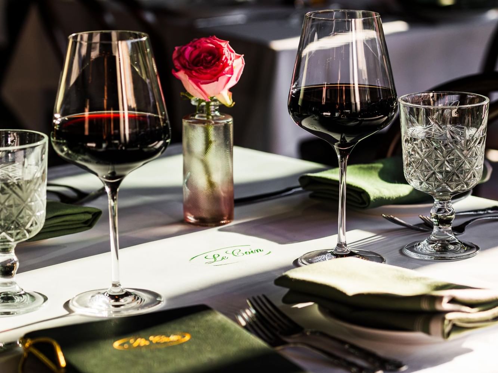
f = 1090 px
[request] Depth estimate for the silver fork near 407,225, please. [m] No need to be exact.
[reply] Depth: 1.05m.
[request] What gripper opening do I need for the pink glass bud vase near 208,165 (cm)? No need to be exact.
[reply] Best guess: 5cm.
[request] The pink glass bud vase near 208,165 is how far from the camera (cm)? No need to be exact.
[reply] That's 106cm.
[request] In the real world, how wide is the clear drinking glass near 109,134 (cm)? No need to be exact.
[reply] Just about 9cm.
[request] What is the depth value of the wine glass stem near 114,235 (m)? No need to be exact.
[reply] Approximately 0.85m.
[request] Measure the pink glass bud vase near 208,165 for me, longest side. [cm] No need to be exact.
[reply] 12cm.
